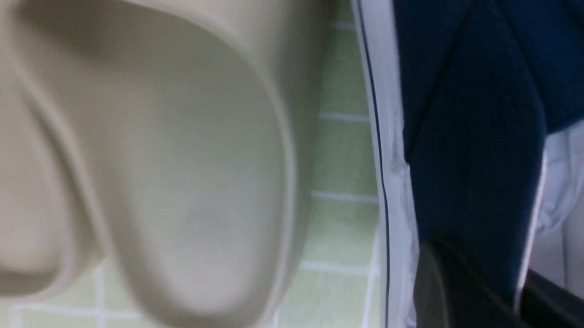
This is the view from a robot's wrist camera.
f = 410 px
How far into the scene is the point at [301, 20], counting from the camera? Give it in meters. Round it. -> Roughly 0.15 m
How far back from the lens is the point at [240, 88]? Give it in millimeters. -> Roughly 176 mm
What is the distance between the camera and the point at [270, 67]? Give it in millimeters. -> Roughly 132 mm
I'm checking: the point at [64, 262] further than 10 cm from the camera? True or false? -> True
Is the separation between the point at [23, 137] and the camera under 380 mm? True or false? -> True
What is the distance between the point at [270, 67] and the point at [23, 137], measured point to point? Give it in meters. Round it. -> Roughly 0.13 m
